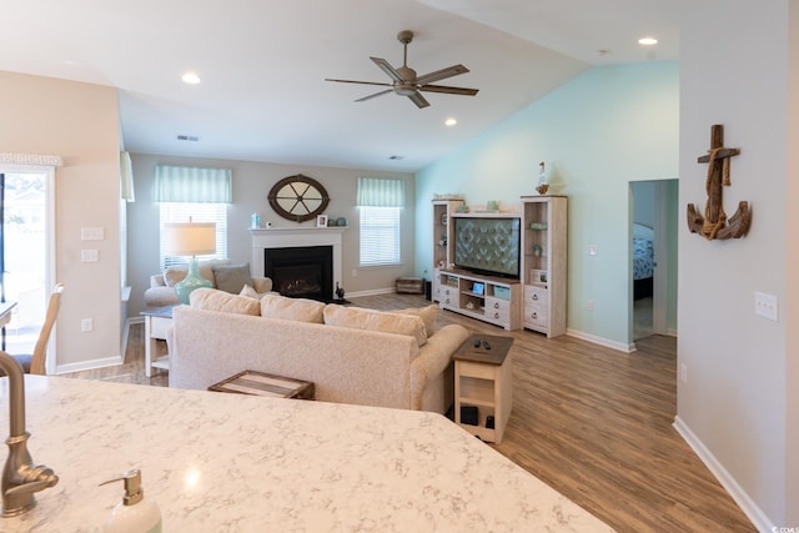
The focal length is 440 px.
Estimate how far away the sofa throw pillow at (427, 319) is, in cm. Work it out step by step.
Edge pixels: (392, 310), (429, 337)
Actual size ≈ 33.2 cm
Size in pixels = √((429 − 392)² + (337 − 310)²) = 46 px
Depth = focal length × actual size ÷ size in pixels = 440 × 33.2 ÷ 46 = 317.6 cm
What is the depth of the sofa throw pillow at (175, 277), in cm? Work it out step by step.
Edge pixels: (163, 273), (187, 273)
Actual size ≈ 31.9 cm
Size in pixels = 187 − 163 = 24 px
Depth = focal length × actual size ÷ size in pixels = 440 × 31.9 ÷ 24 = 584.8 cm
